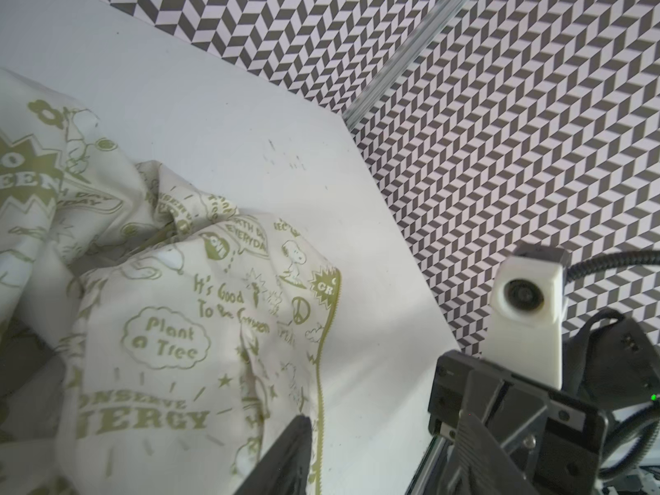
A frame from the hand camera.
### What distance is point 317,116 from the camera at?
0.691 metres

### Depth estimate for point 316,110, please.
0.704 metres

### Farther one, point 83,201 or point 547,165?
point 547,165

